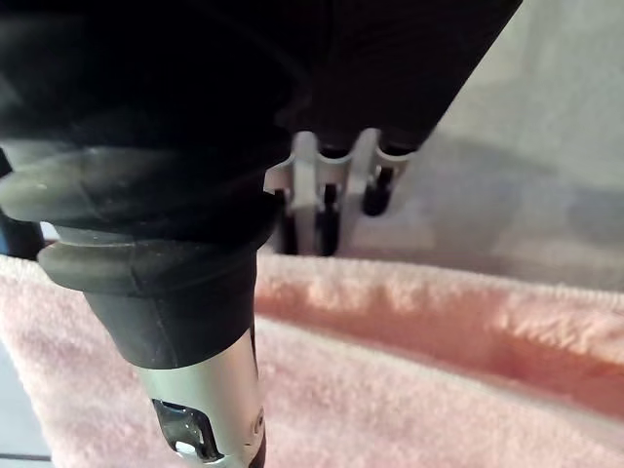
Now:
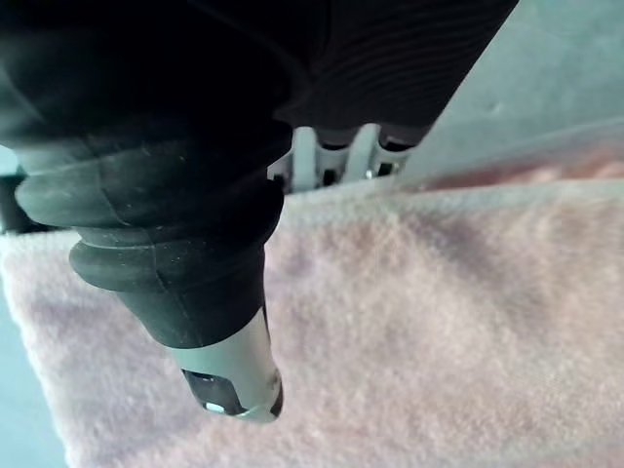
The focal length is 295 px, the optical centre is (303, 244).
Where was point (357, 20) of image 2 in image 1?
on the gripper
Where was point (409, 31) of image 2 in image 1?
on the gripper
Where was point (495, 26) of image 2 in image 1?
on the gripper
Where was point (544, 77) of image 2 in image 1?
out of view
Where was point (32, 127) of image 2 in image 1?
on the gripper
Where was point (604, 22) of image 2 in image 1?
out of view
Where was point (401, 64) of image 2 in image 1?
on the gripper
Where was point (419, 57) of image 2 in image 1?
on the gripper
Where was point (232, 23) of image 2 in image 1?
on the gripper
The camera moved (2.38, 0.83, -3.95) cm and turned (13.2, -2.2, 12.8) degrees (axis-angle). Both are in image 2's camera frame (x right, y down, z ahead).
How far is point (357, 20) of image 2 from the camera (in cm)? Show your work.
In image 1: it moves with the camera, so can't triangulate
Depth by eye: about 5.2 cm
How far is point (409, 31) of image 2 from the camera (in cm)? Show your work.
In image 1: it moves with the camera, so can't triangulate
Depth by eye: about 5.5 cm
